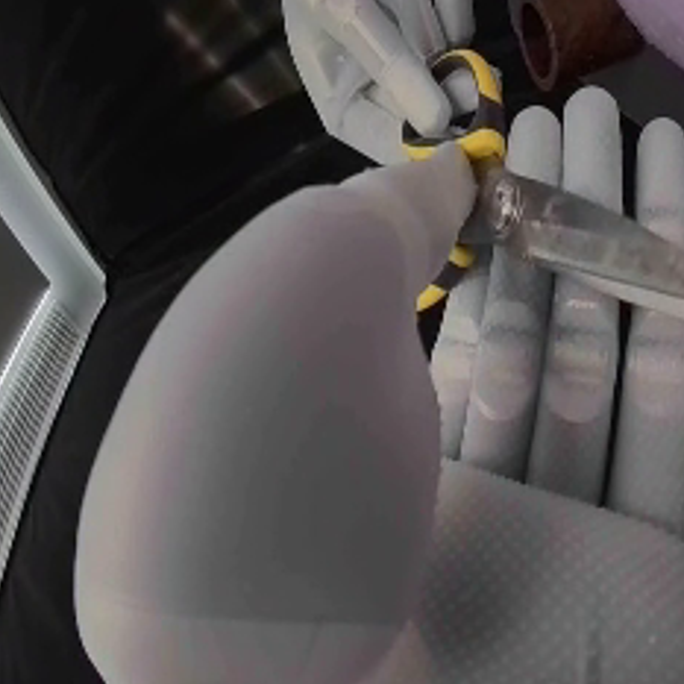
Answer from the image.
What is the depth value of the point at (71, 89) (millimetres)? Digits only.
1121
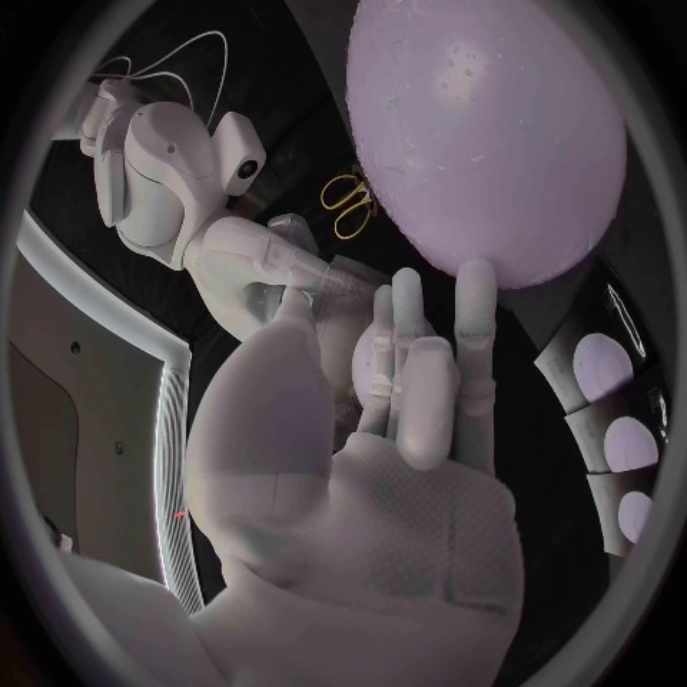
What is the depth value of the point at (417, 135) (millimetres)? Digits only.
50
